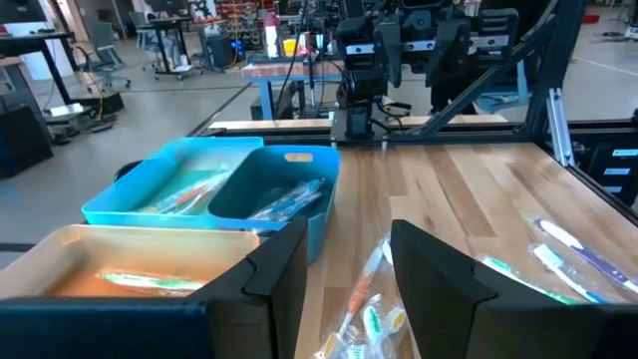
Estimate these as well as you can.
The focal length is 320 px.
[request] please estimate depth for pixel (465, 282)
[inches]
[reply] 2.5
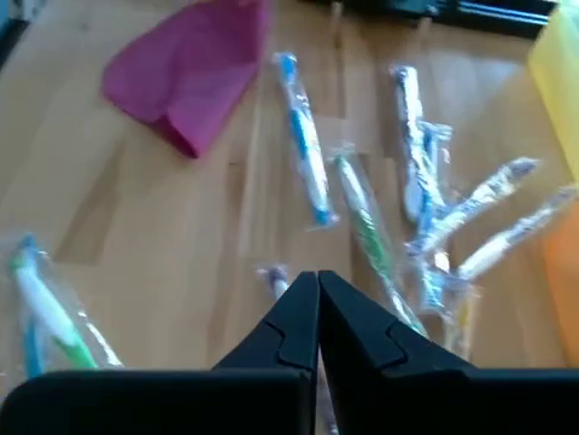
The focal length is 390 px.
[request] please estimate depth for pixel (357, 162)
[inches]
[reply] 13.6
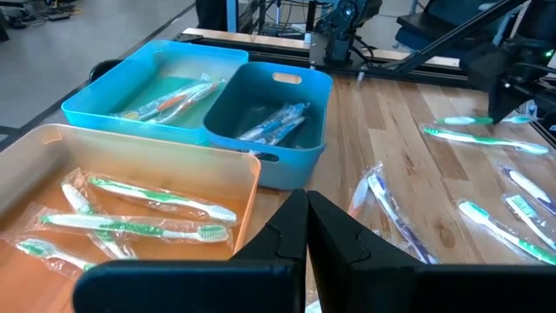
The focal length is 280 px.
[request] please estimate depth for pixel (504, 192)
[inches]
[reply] 14.9
